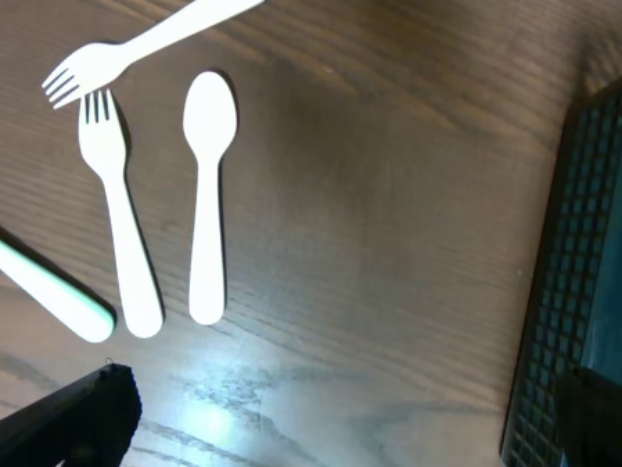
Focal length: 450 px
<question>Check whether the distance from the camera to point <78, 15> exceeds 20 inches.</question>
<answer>no</answer>
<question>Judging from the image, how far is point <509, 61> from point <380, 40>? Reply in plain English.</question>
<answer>It's about 3.7 inches.</answer>
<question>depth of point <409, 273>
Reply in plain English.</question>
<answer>Looks like 12.1 inches.</answer>
